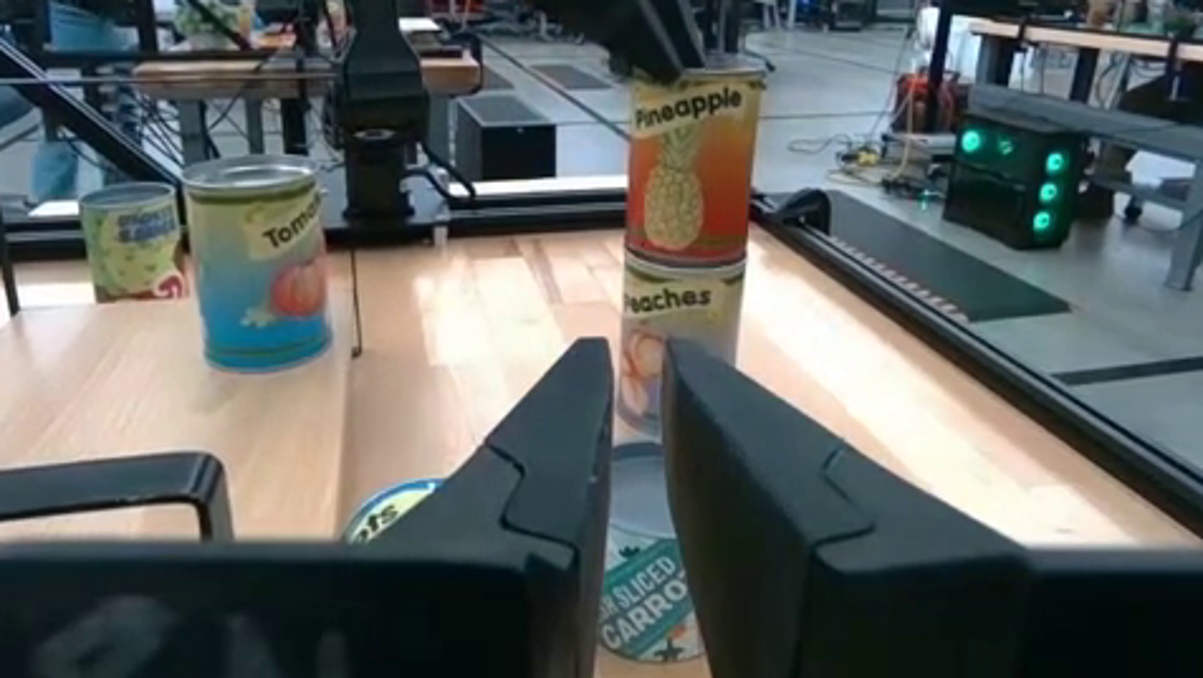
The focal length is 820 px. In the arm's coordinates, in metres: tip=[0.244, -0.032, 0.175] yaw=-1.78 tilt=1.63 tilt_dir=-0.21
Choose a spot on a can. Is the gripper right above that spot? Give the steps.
Can: at (691, 165)
Going straight down, the gripper lands: below the image
Error right in the image ~ 0.045 m
Error up in the image ~ 0.262 m
Image right, in the arm's axes = (cos(yaw), sin(yaw)) = (cos(-1.78), sin(-1.78)) = (-0.208, -0.978)
Image up, in the arm's axes = (-sin(yaw), cos(yaw)) = (0.978, -0.208)
Move = error right * image right + error up * image up = 0.045 * (-0.208, -0.978) + 0.262 * (0.978, -0.208) = (0.247, -0.099) m
Goal = tip + move = (0.244, -0.032) + (0.247, -0.099) = (0.491, -0.131) m
Distance to move = sqrt(0.247**2 + (-0.099)**2) = 0.266 m
Lined up (within 0.02 m)? 0.266 >= 0.02, so no
